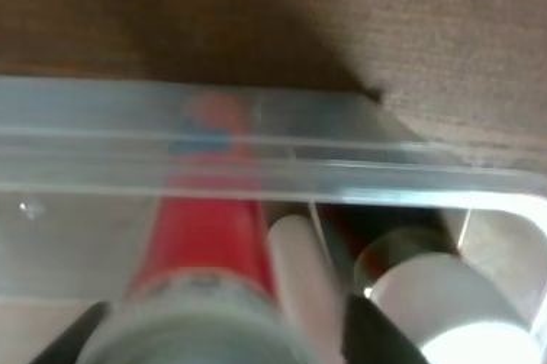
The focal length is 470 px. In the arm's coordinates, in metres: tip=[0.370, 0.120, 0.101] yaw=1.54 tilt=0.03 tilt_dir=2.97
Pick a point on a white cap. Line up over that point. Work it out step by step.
White cap: pixel (441, 302)
Spot straight below the gripper: (210, 135)
Gap right in the image ≈ 0.046 m
Gap up in the image ≈ 0.007 m (measured parallel to the ground, though from here the point appears below the landing spot)
Image right, in the arm's axes = (cos(yaw), sin(yaw)) = (cos(1.54), sin(1.54)) = (0.031, 1.000)
Image up, in the arm's axes = (-sin(yaw), cos(yaw)) = (-1.000, 0.031)
Move = gap right · image right + gap up · image up = 0.046 · (0.031, 1.000) + 0.007 · (-1.000, 0.031) = (-0.006, 0.046) m
Target = tip + move = (0.370, 0.120) + (-0.006, 0.046) = (0.364, 0.166) m
Length of the move = √((-0.006)² + 0.046²) = 0.046 m
Already lined up (within 0.02 m)? 0.046 ≥ 0.02, so no
